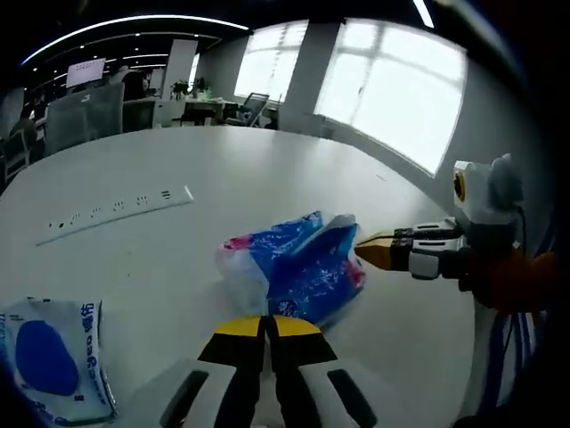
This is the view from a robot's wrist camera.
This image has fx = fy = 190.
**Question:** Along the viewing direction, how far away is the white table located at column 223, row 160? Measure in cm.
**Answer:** Roughly 40.2 centimeters from the viewpoint.

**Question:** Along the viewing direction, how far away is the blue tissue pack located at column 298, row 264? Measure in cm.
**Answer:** Roughly 13.6 centimeters from the viewpoint.

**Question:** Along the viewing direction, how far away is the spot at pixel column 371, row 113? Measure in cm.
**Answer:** Roughly 160.2 centimeters from the viewpoint.

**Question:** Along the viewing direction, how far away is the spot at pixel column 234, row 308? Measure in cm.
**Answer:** Roughly 16.4 centimeters from the viewpoint.

